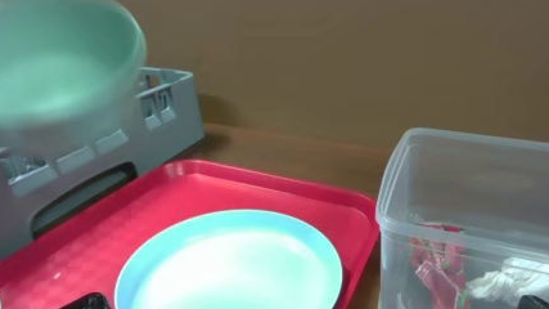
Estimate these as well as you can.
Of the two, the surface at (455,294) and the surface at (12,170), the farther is the surface at (12,170).
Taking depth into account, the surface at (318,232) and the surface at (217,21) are 40.0 cm apart.
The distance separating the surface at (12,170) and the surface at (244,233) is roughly 22.9 cm.
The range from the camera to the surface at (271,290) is 35.5 cm.
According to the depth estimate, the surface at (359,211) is 46.1 cm from the camera.
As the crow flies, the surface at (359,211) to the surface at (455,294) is 19.3 cm.
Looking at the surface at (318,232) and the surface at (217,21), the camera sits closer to the surface at (318,232).
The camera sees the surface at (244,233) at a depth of 42.6 cm.
